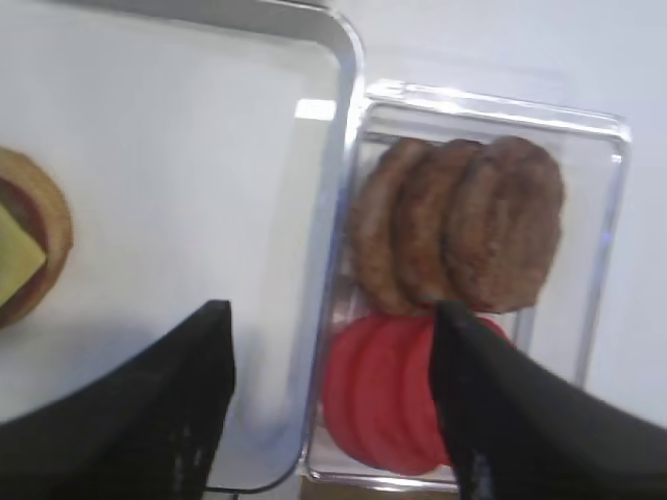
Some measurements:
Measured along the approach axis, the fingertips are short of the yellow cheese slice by 11.5 cm.
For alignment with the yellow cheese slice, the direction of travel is left.
